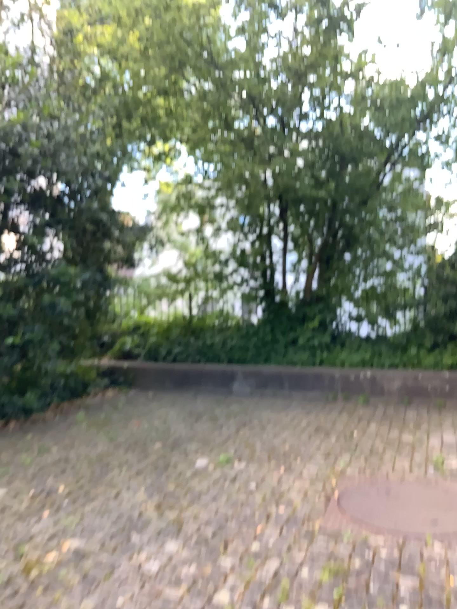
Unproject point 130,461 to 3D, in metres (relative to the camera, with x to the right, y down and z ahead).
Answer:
(-0.70, 1.19, 3.72)

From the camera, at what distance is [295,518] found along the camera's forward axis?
2.83 metres

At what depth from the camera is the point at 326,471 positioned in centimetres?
356

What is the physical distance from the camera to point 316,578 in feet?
7.29

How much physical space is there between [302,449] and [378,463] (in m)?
0.59

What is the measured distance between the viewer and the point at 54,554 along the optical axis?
2.45 m

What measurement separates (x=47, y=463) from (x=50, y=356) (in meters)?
1.15

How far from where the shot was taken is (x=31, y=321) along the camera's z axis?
14.9 ft

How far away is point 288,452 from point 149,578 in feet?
6.18

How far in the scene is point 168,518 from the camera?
2.83 meters

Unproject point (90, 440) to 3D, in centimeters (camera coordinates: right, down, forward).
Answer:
(-112, 117, 419)

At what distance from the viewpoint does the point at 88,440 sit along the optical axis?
419 centimetres

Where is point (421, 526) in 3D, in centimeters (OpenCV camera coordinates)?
(103, 121, 272)

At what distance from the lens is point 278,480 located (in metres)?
3.39

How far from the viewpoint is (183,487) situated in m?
3.26
